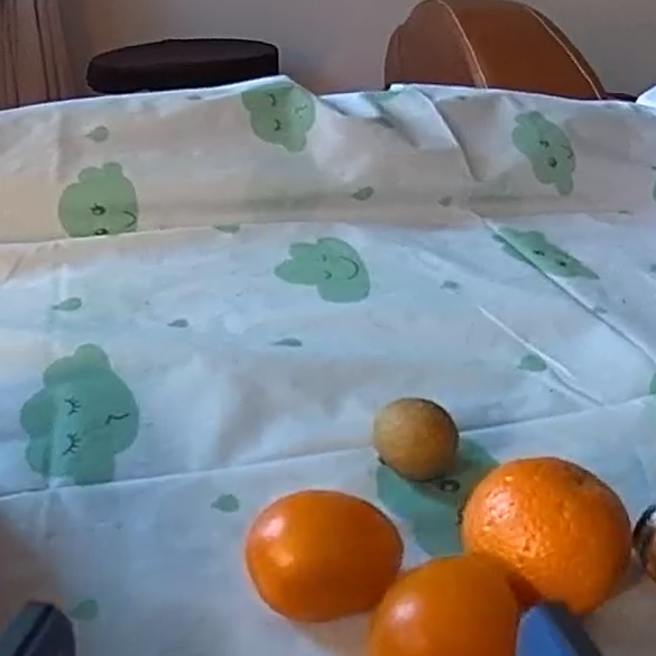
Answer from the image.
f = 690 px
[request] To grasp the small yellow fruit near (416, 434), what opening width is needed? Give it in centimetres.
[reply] 2.6
